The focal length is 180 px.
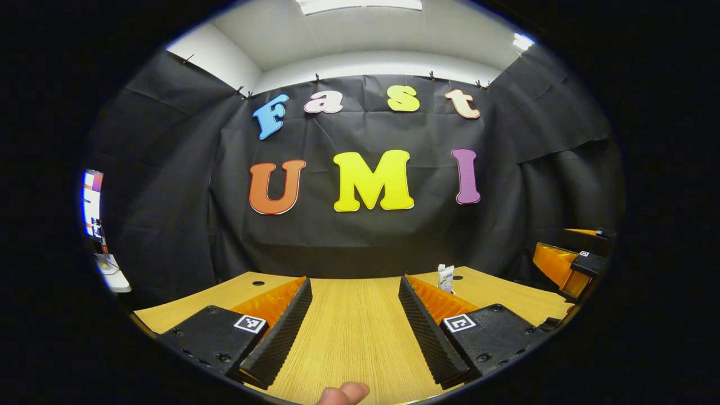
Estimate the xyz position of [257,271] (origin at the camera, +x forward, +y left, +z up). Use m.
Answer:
(0.581, 0.388, -0.290)

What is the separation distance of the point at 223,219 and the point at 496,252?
1118mm

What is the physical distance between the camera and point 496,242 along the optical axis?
0.537 m

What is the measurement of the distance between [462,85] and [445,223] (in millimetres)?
788

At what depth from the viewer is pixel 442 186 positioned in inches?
22.77

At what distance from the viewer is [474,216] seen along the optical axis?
0.574 m

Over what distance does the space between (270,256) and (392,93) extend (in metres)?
0.930

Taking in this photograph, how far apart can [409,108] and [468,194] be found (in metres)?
0.469

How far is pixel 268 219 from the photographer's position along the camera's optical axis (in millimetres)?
609

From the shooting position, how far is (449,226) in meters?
0.583

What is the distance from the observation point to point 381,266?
1.896ft

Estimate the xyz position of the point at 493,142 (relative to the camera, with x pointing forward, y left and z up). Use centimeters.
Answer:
(51.4, -53.5, 28.5)

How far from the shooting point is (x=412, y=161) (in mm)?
604

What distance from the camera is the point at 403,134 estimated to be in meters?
0.629

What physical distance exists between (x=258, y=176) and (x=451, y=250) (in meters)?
0.808

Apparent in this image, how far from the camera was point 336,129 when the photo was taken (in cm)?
63.2

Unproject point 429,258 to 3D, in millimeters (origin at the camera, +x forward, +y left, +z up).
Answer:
(574, -254, -211)

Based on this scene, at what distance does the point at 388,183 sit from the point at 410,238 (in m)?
0.224
